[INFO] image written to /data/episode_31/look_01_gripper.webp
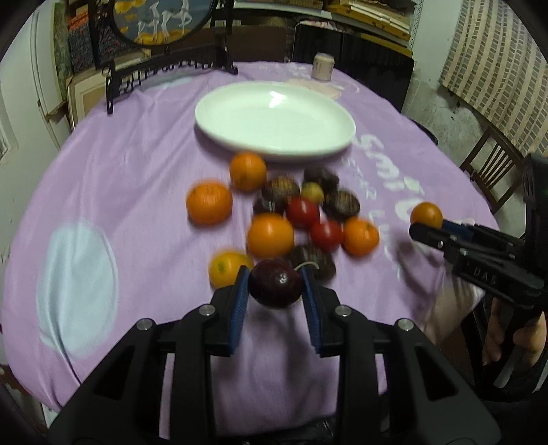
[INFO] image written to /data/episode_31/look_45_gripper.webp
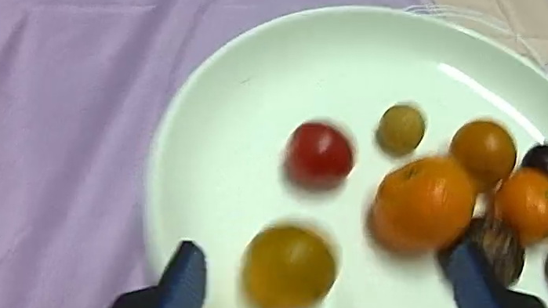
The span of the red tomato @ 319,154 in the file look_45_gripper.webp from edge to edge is 3.2cm.
